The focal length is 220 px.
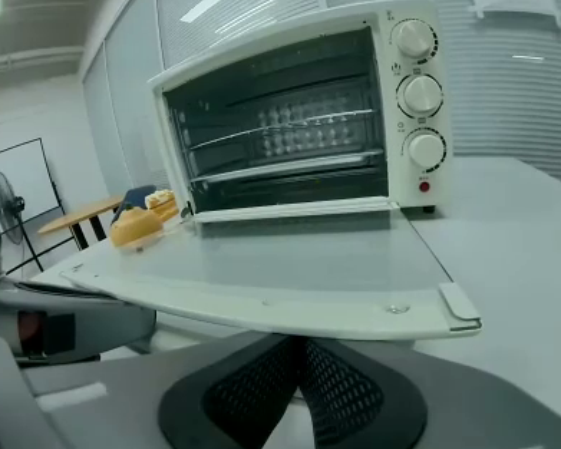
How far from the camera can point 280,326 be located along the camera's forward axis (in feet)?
0.320

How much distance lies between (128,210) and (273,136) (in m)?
0.354

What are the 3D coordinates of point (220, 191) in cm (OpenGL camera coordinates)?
(-11.7, 6.3, -41.1)

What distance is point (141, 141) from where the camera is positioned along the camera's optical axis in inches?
62.77

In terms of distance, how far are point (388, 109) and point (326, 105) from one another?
0.855ft

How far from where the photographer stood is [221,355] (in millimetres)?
74

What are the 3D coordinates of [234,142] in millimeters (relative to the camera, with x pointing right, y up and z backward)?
(-108, 189, -479)

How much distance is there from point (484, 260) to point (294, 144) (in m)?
0.442

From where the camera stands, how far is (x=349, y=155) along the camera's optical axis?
26.7cm

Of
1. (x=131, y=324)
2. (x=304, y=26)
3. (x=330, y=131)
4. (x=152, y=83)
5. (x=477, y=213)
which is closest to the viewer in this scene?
(x=131, y=324)

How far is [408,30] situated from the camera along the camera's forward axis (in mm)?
149

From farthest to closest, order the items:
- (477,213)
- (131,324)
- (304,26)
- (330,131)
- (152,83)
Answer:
1. (330,131)
2. (152,83)
3. (477,213)
4. (304,26)
5. (131,324)

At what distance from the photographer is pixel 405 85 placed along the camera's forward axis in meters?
0.184

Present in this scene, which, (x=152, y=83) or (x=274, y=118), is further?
(x=274, y=118)

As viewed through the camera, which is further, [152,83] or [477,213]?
[152,83]

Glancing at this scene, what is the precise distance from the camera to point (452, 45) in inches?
17.26

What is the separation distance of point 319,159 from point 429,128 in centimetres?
14.3

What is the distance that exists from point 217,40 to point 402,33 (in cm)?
112.0

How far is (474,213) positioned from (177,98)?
49.4 cm

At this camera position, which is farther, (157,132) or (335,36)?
(157,132)

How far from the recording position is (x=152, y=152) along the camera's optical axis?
1.559 m

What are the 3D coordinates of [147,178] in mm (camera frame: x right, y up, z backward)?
(-1198, 402, -1769)

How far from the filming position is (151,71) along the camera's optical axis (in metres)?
1.218
